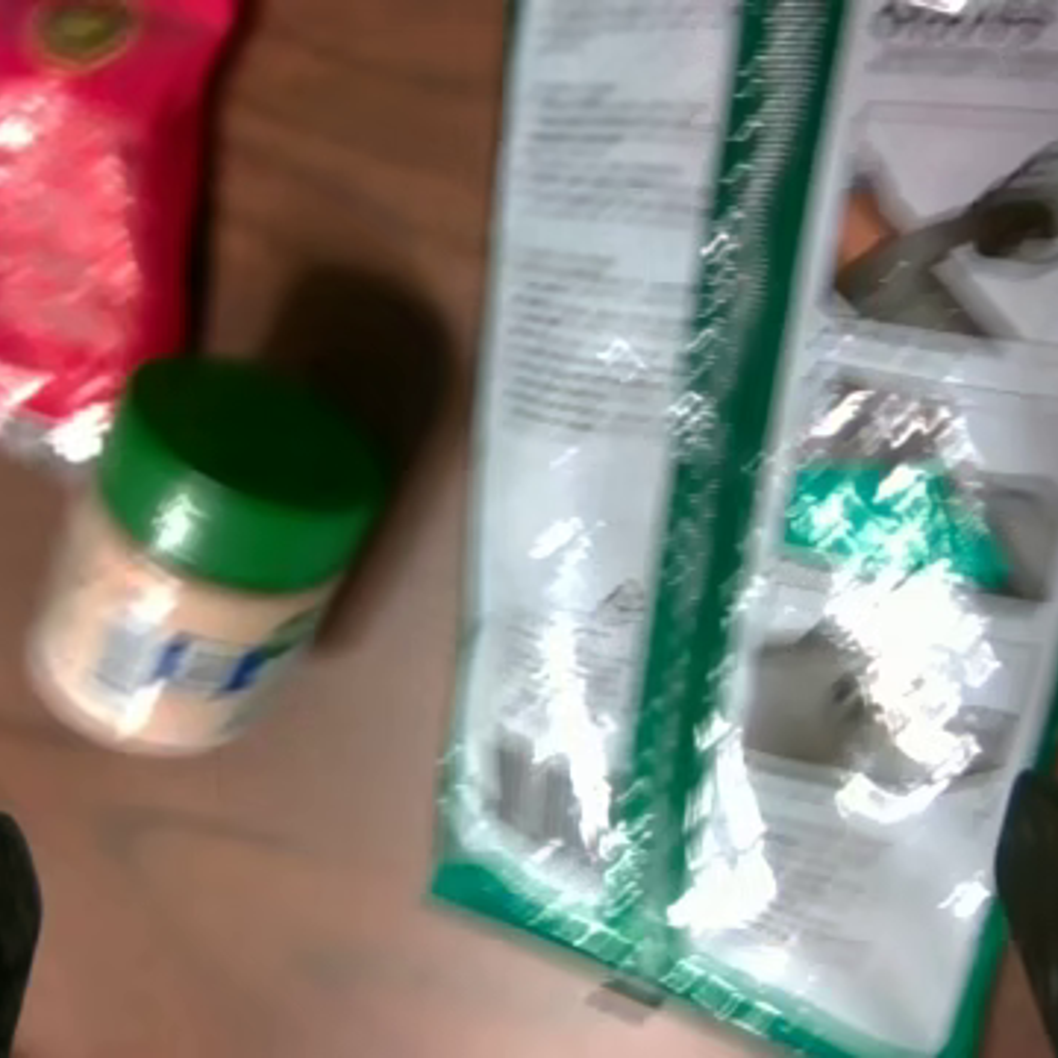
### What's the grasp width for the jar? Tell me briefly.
Looks like 2.5 inches.

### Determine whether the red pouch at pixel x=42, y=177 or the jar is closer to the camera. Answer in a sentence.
The jar is nearer.

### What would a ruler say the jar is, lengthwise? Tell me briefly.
Around 3.9 inches long.

